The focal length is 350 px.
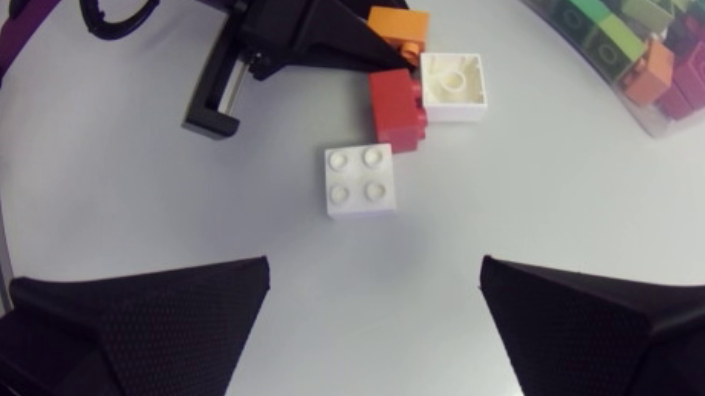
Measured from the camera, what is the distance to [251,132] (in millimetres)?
195

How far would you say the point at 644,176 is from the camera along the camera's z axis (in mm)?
155

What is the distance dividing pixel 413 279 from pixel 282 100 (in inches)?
4.88

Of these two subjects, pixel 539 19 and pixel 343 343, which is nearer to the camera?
pixel 343 343

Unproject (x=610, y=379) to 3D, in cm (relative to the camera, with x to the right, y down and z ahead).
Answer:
(4.4, 3.3, 4.2)

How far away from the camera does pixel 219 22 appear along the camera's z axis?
0.220 meters

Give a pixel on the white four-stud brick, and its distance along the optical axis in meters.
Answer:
(361, 178), 0.159 meters

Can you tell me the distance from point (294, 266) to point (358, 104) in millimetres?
94

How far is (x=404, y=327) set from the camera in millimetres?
161

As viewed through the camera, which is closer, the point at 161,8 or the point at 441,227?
the point at 441,227

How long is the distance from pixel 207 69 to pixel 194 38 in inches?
5.32

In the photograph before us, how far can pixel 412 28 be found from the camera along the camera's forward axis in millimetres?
161

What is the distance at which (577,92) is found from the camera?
0.563 ft

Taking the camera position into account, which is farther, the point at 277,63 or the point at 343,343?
the point at 343,343

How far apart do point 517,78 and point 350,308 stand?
158mm

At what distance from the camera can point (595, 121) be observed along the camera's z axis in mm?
166

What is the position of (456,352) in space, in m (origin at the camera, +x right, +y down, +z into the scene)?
(0.050, 0.077, 0.154)

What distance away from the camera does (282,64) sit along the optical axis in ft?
0.455
